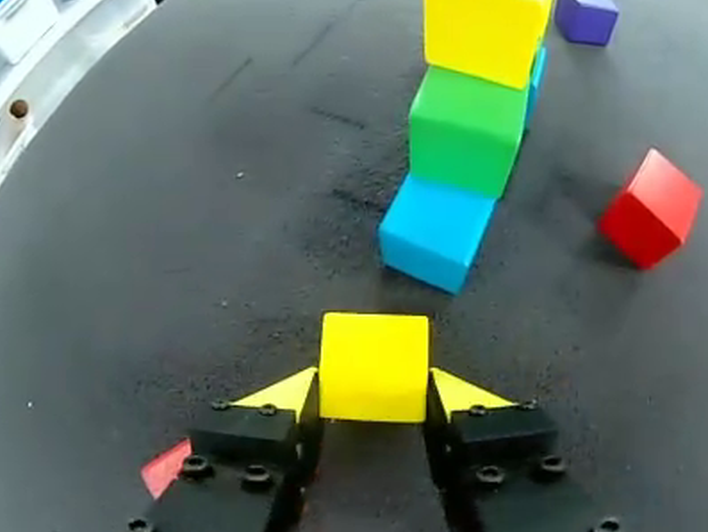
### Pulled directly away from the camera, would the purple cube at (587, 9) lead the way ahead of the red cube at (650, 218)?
yes

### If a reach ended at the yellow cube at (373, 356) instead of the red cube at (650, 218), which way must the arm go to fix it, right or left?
right

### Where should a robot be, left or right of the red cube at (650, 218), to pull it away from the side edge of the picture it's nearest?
left

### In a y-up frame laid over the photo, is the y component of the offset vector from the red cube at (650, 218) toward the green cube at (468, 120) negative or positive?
positive

